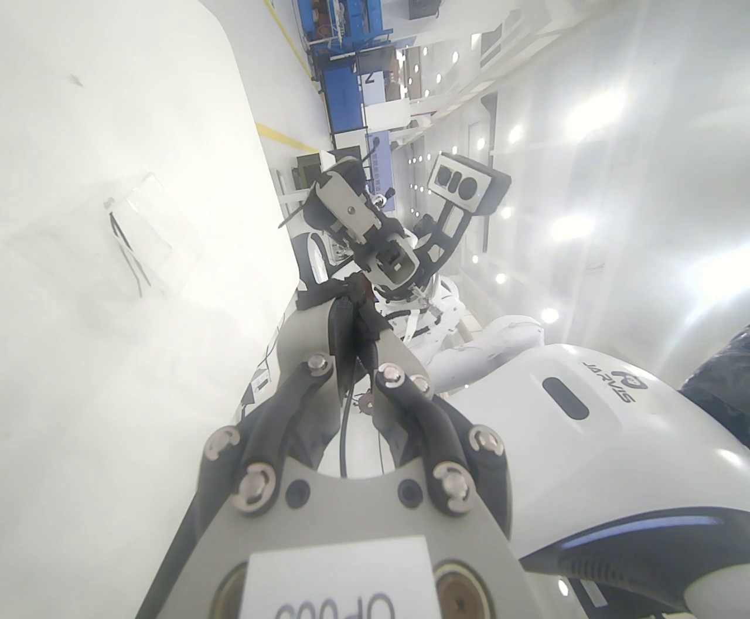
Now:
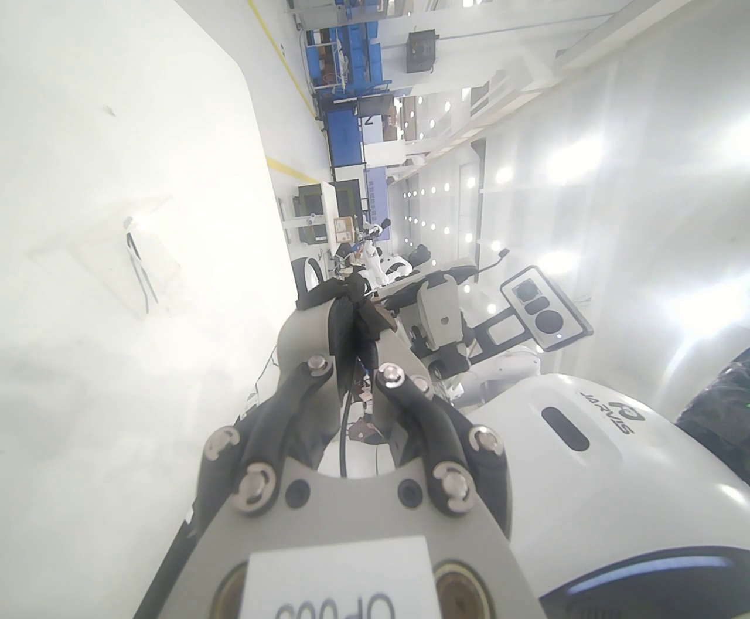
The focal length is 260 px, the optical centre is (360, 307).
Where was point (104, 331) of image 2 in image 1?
[98, 316]
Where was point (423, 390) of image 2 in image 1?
on the gripper
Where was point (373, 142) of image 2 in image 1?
[375, 102]
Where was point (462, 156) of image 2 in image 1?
[471, 114]
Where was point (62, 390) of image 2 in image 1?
[62, 375]
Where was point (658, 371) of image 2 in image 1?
[668, 337]
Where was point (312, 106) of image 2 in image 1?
[306, 65]
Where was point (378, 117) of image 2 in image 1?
[380, 74]
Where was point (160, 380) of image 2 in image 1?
[161, 362]
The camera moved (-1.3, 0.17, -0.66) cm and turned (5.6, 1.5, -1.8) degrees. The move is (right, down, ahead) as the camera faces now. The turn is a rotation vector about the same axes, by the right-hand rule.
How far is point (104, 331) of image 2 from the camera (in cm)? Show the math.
In image 1: (98, 316)
Lens distortion: small
Corrected for the turn = (98, 316) rotated by (-5.6, -1.5, 1.8) degrees = (81, 334)
Disparity in x = 81 - 104 = -23 px
Pixels from centre = 81 - 360 = -279 px
Depth = (focal length * move right - pixels from centre * move ahead) / disparity = (260 * (-1.3) - (-279) * (-0.66)) / (-23) = (-338 - 184.14) / (-23) = -522.14 / (-23) = 22.7 cm
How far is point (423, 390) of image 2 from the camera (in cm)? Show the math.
In image 1: it moves with the camera, so can't triangulate
Estimated depth ≈ 8.9 cm
